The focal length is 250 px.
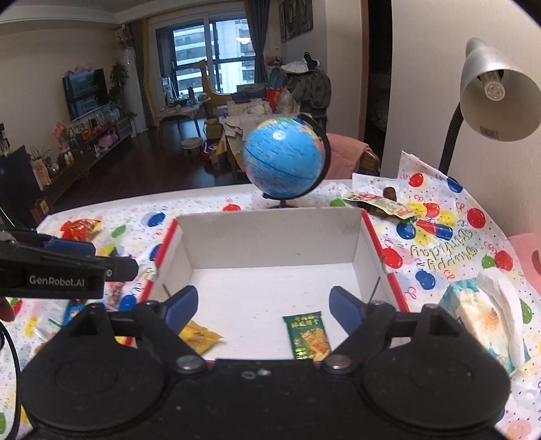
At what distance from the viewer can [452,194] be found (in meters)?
0.422

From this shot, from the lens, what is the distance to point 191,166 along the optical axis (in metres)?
2.550

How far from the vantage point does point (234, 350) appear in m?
0.296

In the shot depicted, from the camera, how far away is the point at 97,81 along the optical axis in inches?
112.03

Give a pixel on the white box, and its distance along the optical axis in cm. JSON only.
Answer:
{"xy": [270, 244], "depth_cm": 37.9}

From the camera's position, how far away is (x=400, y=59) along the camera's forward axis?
2.402 ft

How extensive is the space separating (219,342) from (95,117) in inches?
165.30

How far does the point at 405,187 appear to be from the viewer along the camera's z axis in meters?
0.530

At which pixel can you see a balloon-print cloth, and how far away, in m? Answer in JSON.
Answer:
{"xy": [449, 250], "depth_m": 0.373}

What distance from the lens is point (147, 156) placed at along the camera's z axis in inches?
117.88

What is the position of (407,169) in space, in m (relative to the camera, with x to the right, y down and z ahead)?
(0.347, -0.151, 0.530)

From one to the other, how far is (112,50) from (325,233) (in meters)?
5.084

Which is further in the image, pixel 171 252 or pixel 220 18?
pixel 220 18

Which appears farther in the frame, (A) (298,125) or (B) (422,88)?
(B) (422,88)

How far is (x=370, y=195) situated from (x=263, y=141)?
0.290m

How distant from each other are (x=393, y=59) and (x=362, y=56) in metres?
1.033

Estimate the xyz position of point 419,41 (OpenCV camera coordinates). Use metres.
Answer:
(0.547, -0.674, 0.574)

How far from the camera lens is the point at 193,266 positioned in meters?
0.408

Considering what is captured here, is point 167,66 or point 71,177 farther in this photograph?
point 167,66
